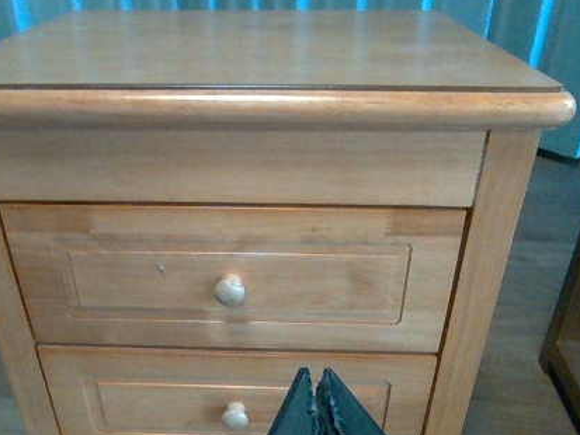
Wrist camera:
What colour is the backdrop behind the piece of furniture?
It is blue, with brighter blue vertical streaks.
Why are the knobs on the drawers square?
They aren't square; the knobs are round.
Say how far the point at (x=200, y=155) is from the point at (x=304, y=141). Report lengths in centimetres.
7.6 centimeters
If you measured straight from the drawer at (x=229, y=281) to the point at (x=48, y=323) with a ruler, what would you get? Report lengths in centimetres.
17.8 centimeters
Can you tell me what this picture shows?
A light wooden cabinet with round-knobbed drawers stands on a floor in front of a blue curtain-like backdrop, with the dark tips of a gripper poking in at the bottom.
